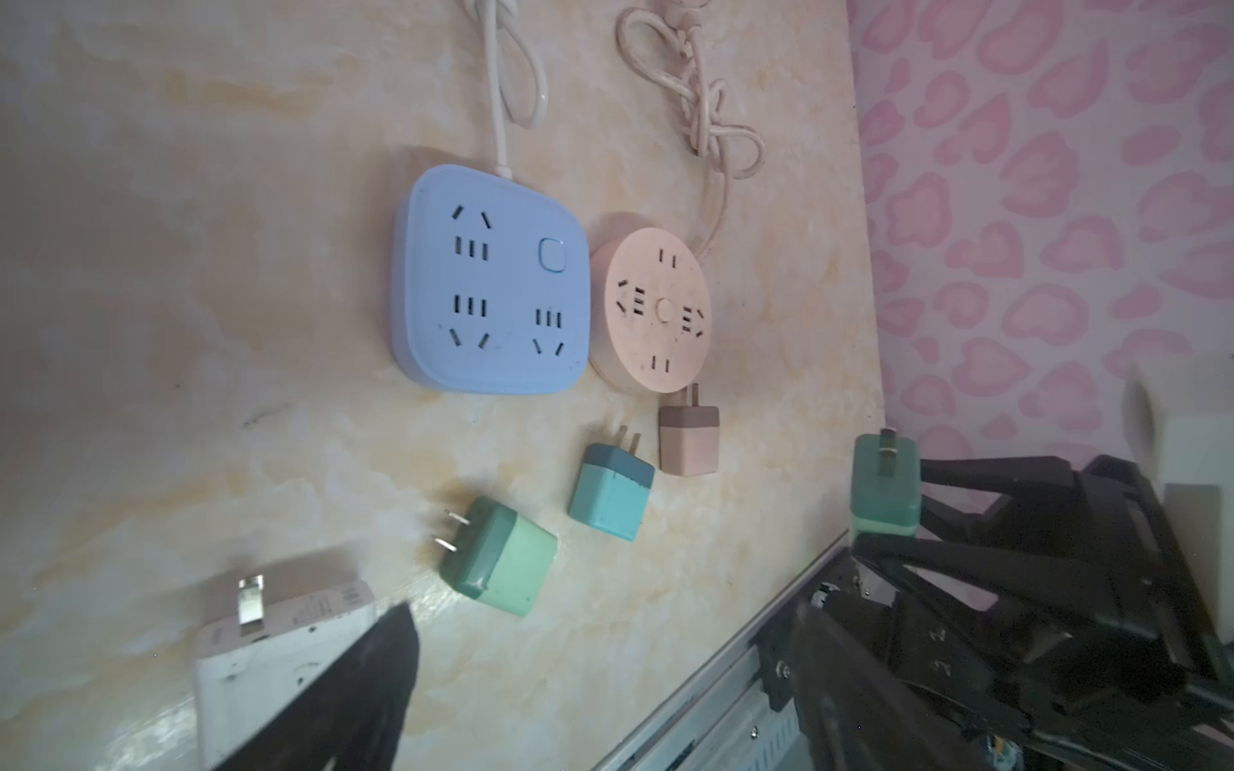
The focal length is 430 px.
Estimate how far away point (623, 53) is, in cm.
30.5
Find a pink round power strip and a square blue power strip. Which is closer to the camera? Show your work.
Pink round power strip: at (648, 284), depth ≈ 27.4 cm
Square blue power strip: at (490, 295), depth ≈ 20.4 cm
Comparison: 20.4 < 27.4
Answer: square blue power strip
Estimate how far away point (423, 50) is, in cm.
21.9
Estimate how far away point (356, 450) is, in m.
0.194
